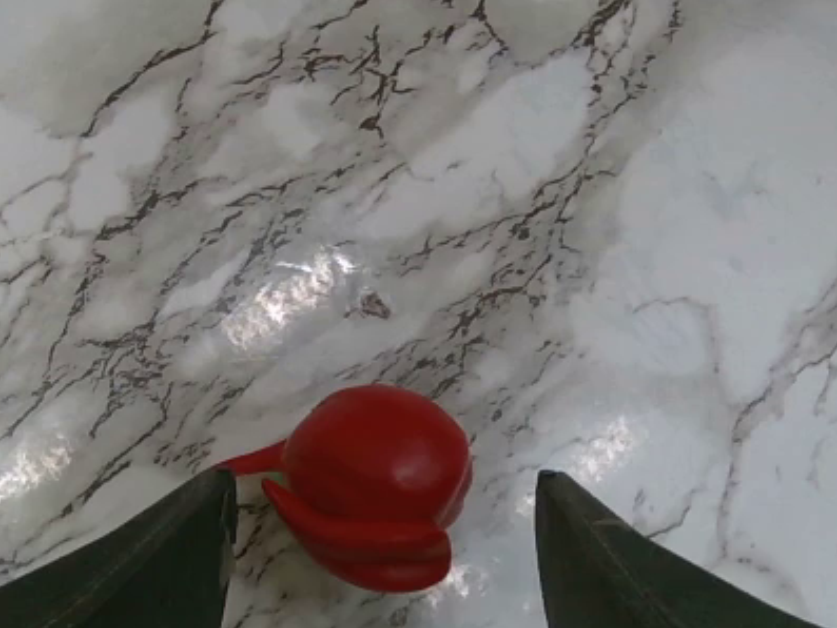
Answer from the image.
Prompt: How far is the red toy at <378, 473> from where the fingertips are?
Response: 1.1 cm

